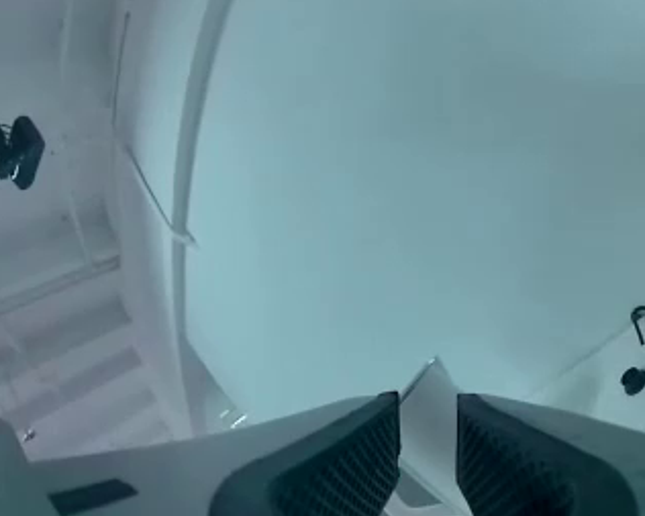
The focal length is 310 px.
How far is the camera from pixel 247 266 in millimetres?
1118

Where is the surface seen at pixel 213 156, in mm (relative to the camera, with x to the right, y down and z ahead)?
(-400, -352, 1106)

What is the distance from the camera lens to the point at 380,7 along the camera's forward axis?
46.3 centimetres

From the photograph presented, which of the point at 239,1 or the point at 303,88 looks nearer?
the point at 303,88

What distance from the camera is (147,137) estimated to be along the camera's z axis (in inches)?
60.61

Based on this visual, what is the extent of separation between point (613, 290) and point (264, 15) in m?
0.995

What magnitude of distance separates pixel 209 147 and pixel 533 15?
1069 millimetres

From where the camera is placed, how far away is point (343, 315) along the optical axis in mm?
789

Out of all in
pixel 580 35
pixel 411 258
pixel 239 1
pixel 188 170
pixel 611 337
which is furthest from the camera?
pixel 188 170

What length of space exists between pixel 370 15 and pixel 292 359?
1032 millimetres

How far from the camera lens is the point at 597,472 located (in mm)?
39

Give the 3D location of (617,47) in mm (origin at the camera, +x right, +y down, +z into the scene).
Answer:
(343, -271, 214)

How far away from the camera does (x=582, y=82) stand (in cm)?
26.4

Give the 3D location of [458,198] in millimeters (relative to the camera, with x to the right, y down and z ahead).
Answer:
(217, -98, 462)

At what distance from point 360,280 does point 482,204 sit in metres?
0.344

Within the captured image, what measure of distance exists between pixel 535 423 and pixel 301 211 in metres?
0.756

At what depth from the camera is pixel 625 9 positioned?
187mm

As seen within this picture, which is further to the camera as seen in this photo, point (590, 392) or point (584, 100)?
point (590, 392)

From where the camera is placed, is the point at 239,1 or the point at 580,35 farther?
the point at 239,1

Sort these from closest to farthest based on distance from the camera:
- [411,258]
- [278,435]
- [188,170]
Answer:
1. [278,435]
2. [411,258]
3. [188,170]

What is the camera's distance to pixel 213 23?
2.665ft

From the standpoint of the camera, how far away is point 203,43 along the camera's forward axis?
885 mm

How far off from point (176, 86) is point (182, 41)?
0.169m
